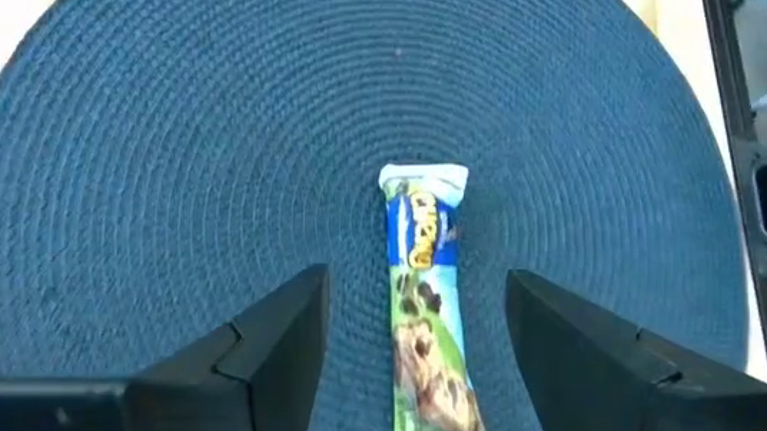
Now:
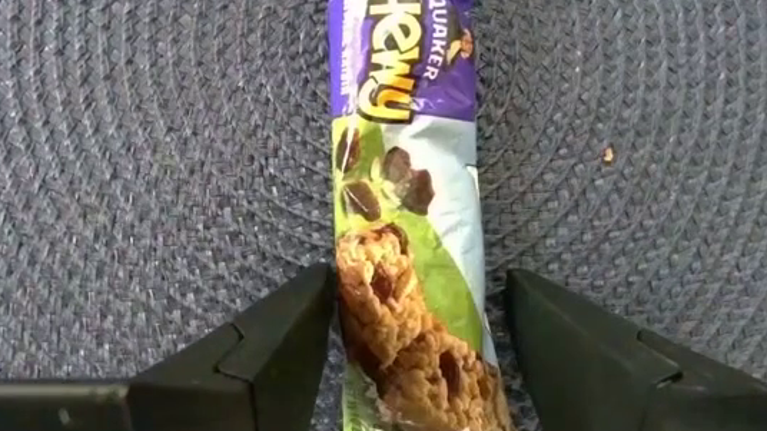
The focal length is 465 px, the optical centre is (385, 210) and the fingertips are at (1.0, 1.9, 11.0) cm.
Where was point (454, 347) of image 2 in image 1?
[454, 378]
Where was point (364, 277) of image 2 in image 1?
[411, 343]
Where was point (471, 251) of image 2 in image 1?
[459, 333]
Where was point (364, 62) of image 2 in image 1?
[411, 242]
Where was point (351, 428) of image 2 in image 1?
[399, 426]
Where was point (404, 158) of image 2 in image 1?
[428, 286]
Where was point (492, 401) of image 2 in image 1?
[472, 405]
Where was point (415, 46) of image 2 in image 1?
[434, 234]
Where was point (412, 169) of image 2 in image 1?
[432, 292]
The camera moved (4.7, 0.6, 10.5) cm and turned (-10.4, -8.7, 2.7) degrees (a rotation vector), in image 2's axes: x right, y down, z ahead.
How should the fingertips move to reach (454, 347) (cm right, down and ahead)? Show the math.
Match in image 1: (454, 378)
Lens distortion: small
With the camera's turn undone = (454, 378) rotated by (10.4, 8.7, -2.7) degrees = (529, 287)
Parallax in x = 529 - 454 = 75 px
Pixels from centre = 529 - 385 = 144 px
Depth = (focal length × move right - pixels from centre × move ahead) / parallax = (465 × 4.7 - 144 × 10.5) / 75 = (2185.5 - 1512) / 75 = 673.5 / 75 = 9.0 cm
Right of the camera = (x - centre x) × depth / focal length = (454 - 385) × 9.0 / 465 = 1.3 cm
Down from the camera = (y - centre y) × depth / focal length = (347 - 210) × 9.0 / 465 = 2.7 cm
From the fingertips = (right, down, depth) - fingertips = (1.3, 2.7, 9.0) - (1.0, 1.9, 11.0) = (0.3, 0.8, -2.0) cm
Would closing now pinch that exact spot? yes
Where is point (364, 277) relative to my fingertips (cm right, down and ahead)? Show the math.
Match in image 1: (411, 343)
Lens distortion: small
With the camera's turn undone = (411, 343) rotated by (10.4, 8.7, -2.7) degrees = (485, 254)
Parallax in x = 485 - 364 = 121 px
Pixels from centre = 485 - 385 = 100 px
Depth = (focal length × move right - pixels from centre × move ahead) / parallax = (465 × 4.7 - 100 × 10.5) / 121 = (2185.5 - 1050) / 121 = 1135.5 / 121 = 9.4 cm
Right of the camera = (x - centre x) × depth / focal length = (364 - 385) × 9.4 / 465 = -0.4 cm
Down from the camera = (y - centre y) × depth / focal length = (277 - 210) × 9.4 / 465 = 1.4 cm
From the fingertips = (right, down, depth) - fingertips = (-0.4, 1.4, 9.4) - (1.0, 1.9, 11.0) = (-1.4, -0.5, -1.6) cm
Would closing now pinch that exact spot? maybe
